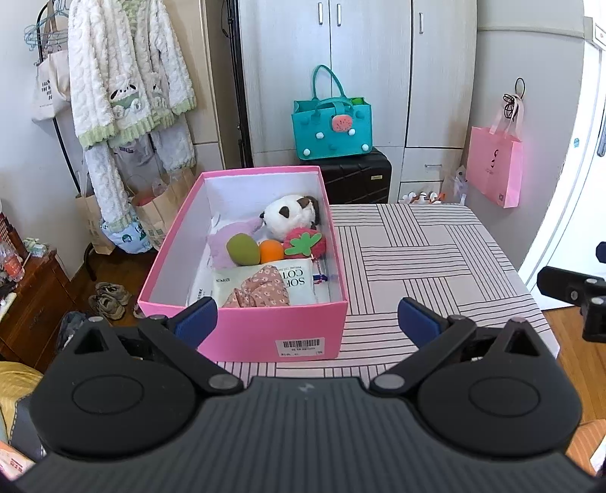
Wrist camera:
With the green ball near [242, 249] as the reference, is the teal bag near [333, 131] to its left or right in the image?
right
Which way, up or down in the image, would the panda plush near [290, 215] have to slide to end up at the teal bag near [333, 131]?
up
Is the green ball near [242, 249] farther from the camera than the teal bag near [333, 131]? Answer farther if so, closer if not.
closer
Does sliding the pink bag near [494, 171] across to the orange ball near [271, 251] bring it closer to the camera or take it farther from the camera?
closer
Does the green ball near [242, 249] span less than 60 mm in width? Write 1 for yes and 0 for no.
1
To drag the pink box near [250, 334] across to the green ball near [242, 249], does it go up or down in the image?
up
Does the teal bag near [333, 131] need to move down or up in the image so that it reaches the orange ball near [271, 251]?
down
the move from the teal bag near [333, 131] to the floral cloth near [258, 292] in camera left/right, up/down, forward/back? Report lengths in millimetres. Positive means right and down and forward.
(-154, +440, -675)
